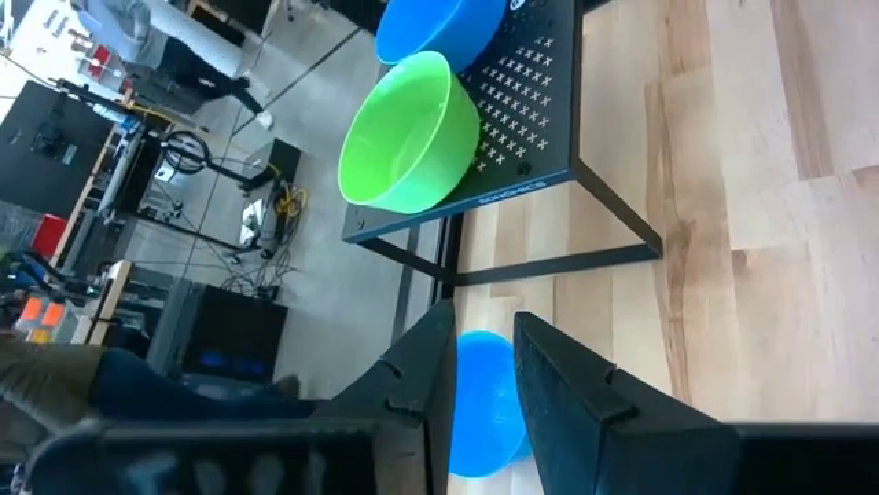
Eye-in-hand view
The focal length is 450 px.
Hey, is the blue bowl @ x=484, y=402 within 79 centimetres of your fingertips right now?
Yes.

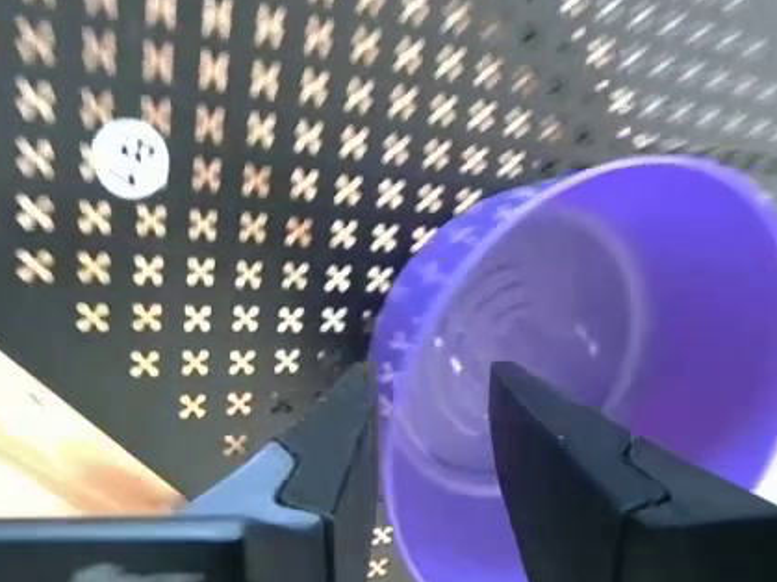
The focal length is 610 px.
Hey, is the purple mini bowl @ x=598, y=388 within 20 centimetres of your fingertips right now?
Yes.

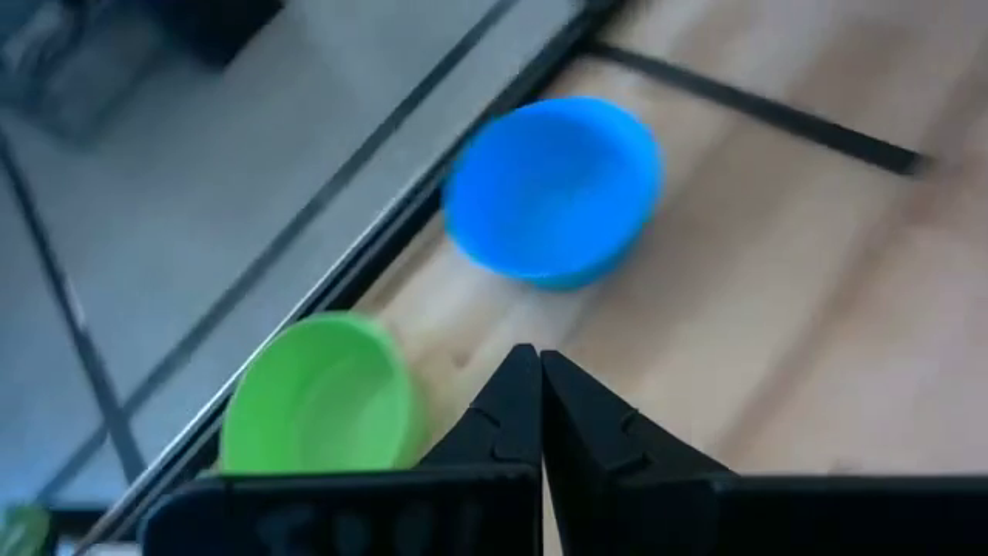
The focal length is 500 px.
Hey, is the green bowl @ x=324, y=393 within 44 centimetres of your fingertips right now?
Yes.

